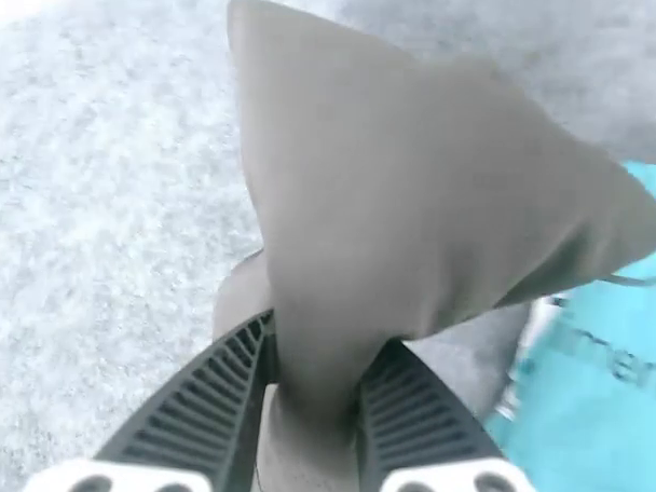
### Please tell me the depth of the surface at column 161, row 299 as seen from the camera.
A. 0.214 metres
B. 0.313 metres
B

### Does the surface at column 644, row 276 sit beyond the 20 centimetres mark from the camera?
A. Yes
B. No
A

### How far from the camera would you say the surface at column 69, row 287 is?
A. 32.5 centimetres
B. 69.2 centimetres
A

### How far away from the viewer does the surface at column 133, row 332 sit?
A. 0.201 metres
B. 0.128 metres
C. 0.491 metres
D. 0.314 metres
D

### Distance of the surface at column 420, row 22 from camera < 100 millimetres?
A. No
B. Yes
A

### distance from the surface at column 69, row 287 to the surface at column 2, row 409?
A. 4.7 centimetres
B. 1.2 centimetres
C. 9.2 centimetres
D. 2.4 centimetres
C

